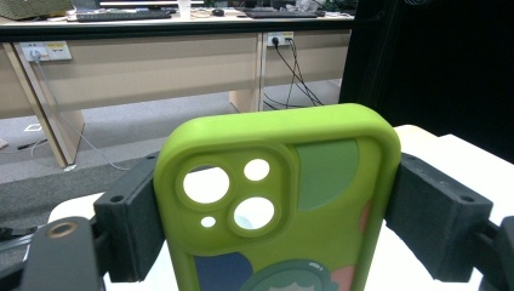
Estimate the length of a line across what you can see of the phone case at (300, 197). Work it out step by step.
Actual size ≈ 7.1 cm
Edge pixels: (156, 197), (388, 197)
Size in pixels = 388 − 156 = 232 px
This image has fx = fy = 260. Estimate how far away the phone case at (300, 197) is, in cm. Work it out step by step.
Distance from the camera = focal length × actual size / size in pixels = 260 × 7.1 / 232 = 8.0 cm
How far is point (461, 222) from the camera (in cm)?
6.4
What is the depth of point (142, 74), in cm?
146.4
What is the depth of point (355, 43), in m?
1.298
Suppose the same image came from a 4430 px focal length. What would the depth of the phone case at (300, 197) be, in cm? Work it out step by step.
Distance from the camera = focal length × actual size / size in pixels = 4430 × 7.1 / 232 = 135.6 cm
